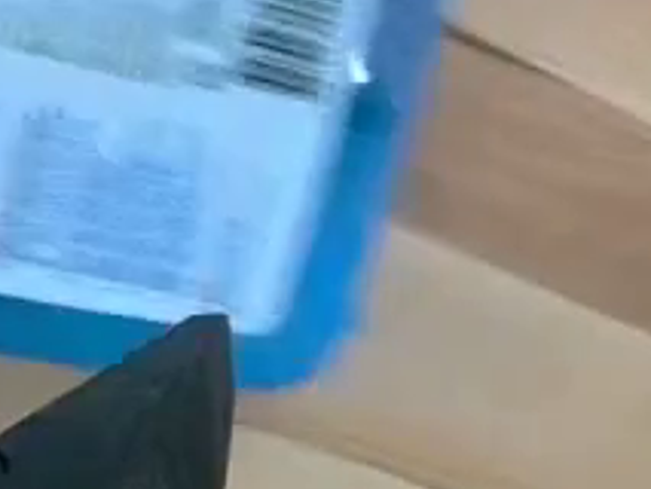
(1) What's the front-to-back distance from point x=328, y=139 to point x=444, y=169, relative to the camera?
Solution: approx. 4.8 centimeters
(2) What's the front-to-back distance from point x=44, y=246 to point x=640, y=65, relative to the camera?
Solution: approx. 5.4 centimeters
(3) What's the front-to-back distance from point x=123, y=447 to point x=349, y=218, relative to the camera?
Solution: approx. 9.2 centimeters
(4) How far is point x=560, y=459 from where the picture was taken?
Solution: approx. 23.1 centimeters
